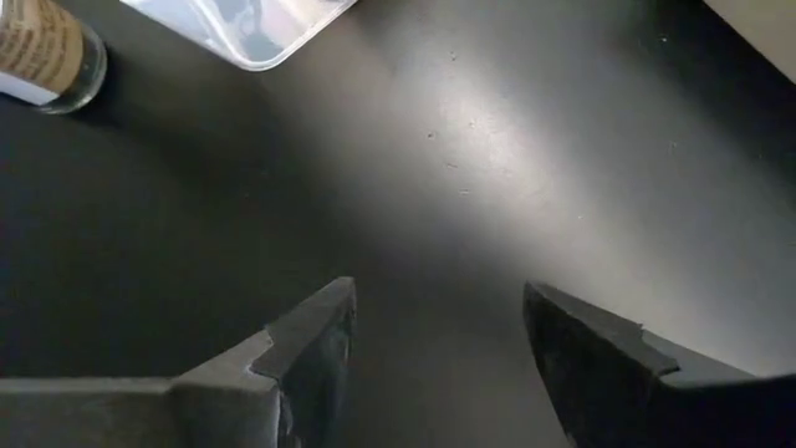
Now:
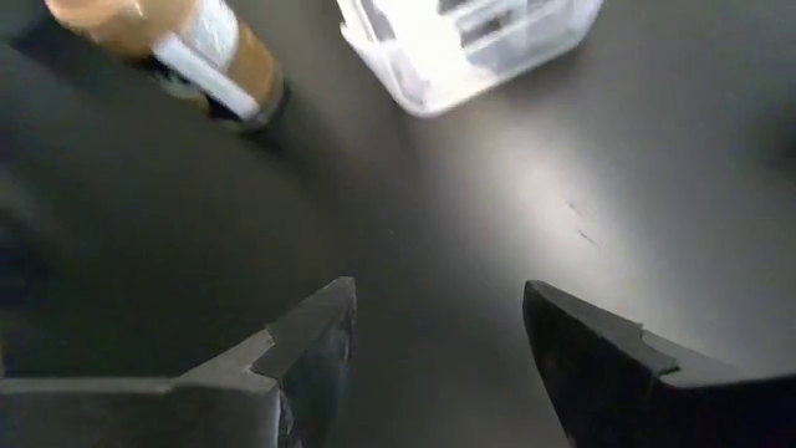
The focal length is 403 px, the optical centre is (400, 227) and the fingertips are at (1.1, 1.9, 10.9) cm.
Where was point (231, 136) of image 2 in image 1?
[54, 119]
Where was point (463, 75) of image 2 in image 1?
[303, 1]
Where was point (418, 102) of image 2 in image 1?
[255, 49]
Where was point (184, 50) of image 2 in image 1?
out of view
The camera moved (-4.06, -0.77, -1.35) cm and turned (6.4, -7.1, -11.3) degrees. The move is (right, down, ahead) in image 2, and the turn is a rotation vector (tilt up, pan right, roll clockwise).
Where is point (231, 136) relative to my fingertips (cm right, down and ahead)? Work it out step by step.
Same point in image 1: (54, 119)
Lens distortion: small
With the camera's turn undone = (54, 119) rotated by (-6.4, 7.1, 11.3) degrees = (161, 120)
Shift in x = 161 - 231 = -70 px
Pixels from centre = 161 - 400 = -239 px
Depth = (focal length × move right - pixels from centre × move ahead) / shift = (403 × (-4.06) - (-239) × (-1.35)) / (-70) = (-1636.18 - 322.65) / (-70) = -1958.83 / (-70) = 28.0 cm
Right of the camera = (x - centre x) × depth / focal length = (231 - 400) × 28.0 / 403 = -11.7 cm
Down from the camera = (y - centre y) × depth / focal length = (136 - 227) × 28.0 / 403 = -6.3 cm
Offset = (right, down, depth) - fingertips = (-11.7, -6.3, 28.0) - (1.1, 1.9, 10.9) = (-12.8, -8.2, 17.1) cm
Between the fingers? no
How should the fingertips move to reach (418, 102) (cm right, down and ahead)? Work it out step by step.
Same point in image 1: (255, 49)
Lens distortion: small
With the camera's turn undone = (255, 49) rotated by (-6.4, 7.1, 11.3) degrees = (344, 87)
Shift in x = 344 - 418 = -74 px
Pixels from centre = 344 - 400 = -56 px
Depth = (focal length × move right - pixels from centre × move ahead) / shift = (403 × (-4.06) - (-56) × (-1.35)) / (-74) = (-1636.18 - 75.6) / (-74) = -1711.78 / (-74) = 23.1 cm
Right of the camera = (x - centre x) × depth / focal length = (418 - 400) × 23.1 / 403 = 1.0 cm
Down from the camera = (y - centre y) × depth / focal length = (102 - 227) × 23.1 / 403 = -7.2 cm
Offset = (right, down, depth) - fingertips = (1.0, -7.2, 23.1) - (1.1, 1.9, 10.9) = (-0.1, -9.1, 12.2) cm
Between the fingers? no
